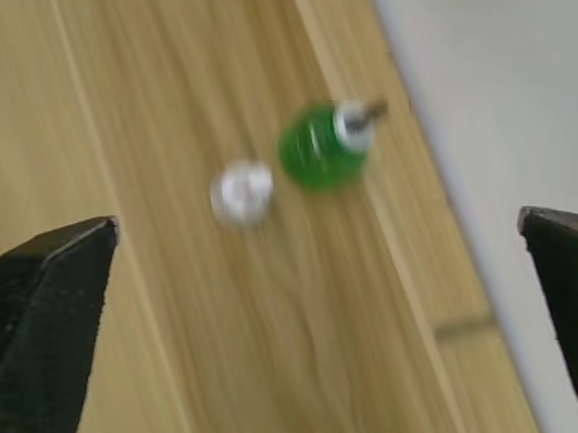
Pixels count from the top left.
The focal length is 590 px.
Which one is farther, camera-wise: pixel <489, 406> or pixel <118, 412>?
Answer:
Pixel <489, 406>.
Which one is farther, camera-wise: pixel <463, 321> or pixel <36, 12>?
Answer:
Pixel <463, 321>.
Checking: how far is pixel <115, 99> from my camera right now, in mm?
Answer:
293 millimeters.
